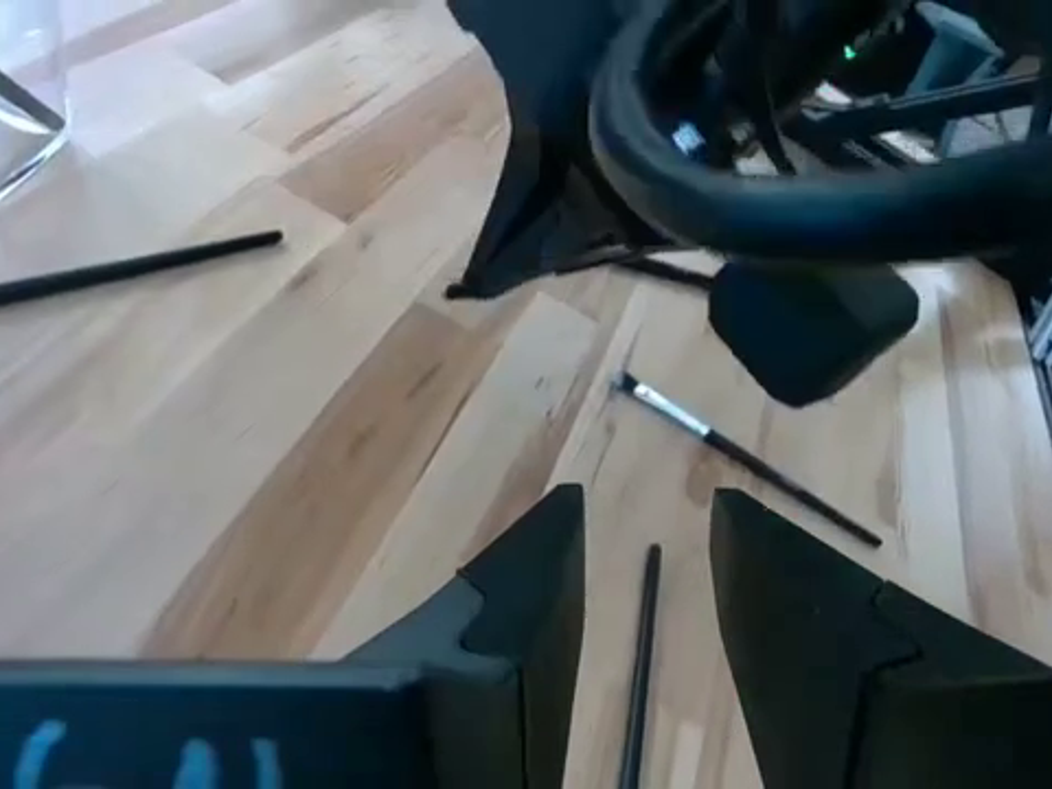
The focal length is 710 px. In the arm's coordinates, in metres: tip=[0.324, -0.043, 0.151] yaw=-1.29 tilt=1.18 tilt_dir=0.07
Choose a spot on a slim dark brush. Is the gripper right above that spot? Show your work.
Slim dark brush: at (638, 658)
Spot straight below the gripper: (401, 787)
Gap right in the picture ≈ 0.076 m
Gap up in the picture ≈ 0.052 m
Picture right, in the arm's axes = (cos(yaw), sin(yaw)) = (cos(-1.29), sin(-1.29)) = (0.277, -0.961)
Picture up, in the arm's axes = (-sin(yaw), cos(yaw)) = (0.961, 0.277)
Move = gap right × picture right + gap up × picture up = 0.076 × (0.277, -0.961) + 0.052 × (0.961, 0.277) = (0.071, -0.059) m
Goal = tip + move = (0.324, -0.043) + (0.071, -0.059) = (0.395, -0.102) m
Distance to move = √(0.071² + (-0.059)²) = 0.092 m
Lined up (within 0.02 m)? 0.092 ≥ 0.02, so no
